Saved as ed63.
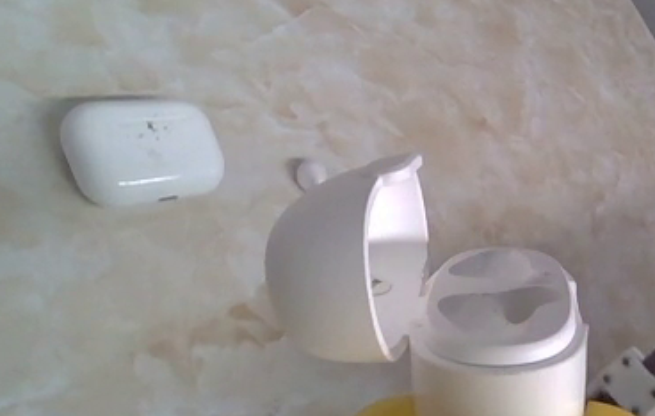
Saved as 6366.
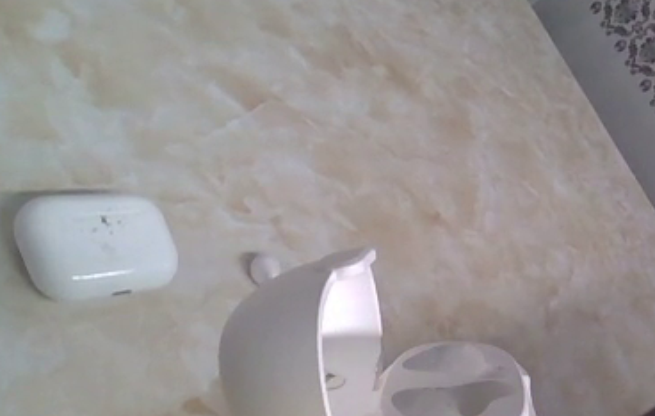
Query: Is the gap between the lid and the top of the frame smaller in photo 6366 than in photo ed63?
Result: no
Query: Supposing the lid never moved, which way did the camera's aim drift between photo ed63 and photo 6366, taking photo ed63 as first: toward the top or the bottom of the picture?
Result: the top
